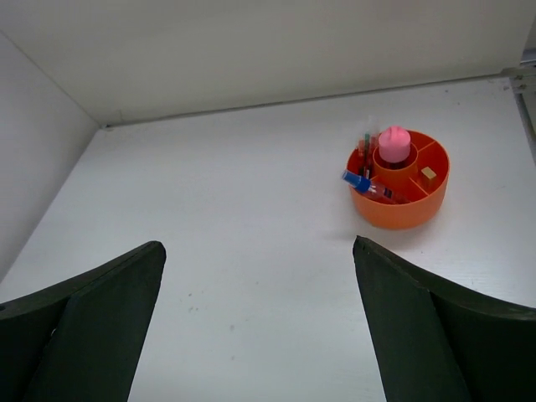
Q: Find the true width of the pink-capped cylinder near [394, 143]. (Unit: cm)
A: I'd put it at 4.1 cm.
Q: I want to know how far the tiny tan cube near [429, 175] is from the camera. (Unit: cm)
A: The depth is 48.8 cm.
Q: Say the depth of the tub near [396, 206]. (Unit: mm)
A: The tub near [396, 206] sits about 470 mm away.
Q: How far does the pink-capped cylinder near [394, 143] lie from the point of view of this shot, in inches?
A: Maybe 17.8 in.
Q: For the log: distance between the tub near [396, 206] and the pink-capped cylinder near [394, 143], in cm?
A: My estimate is 8.8 cm.
